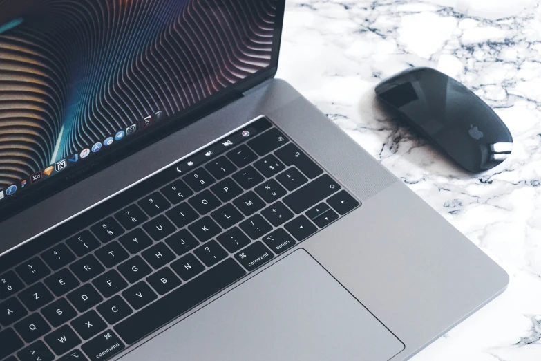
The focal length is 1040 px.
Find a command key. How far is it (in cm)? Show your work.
Pixel: (254, 256)
Edges: (237, 260), (271, 252)
Apparent span = √((271 - 237)² + (260 - 252)²) = 35 px
Actual span ≈ 2.4 cm
Distance = focal length × actual span / apparent span = 1040 × 2.4 / 35 = 71.3 cm
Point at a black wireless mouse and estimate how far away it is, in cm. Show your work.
Pixel: (449, 116)
Edges: (390, 77), (507, 156)
Apparent span = √((507 - 390)² + (156 - 77)²) = 141 px
Actual span ≈ 10.7 cm
Distance = focal length × actual span / apparent span = 1040 × 10.7 / 141 = 78.9 cm
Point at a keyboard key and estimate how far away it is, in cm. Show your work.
Pixel: (179, 300)
Edges: (120, 336), (239, 265)
Apparent span = √((239 - 120)² + (336 - 265)²) = 139 px
Actual span ≈ 9.1 cm
Distance = focal length × actual span / apparent span = 1040 × 9.1 / 139 = 68.1 cm
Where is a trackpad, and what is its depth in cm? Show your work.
Pixel: (278, 322)
Edges: (124, 357), (373, 316)
Apparent span = √((373 - 124)² + (357 - 316)²) = 252 px
Actual span ≈ 16.4 cm
Distance = focal length × actual span / apparent span = 1040 × 16.4 / 252 = 67.7 cm
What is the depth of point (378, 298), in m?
0.69
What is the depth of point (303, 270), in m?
0.70
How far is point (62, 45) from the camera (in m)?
0.65
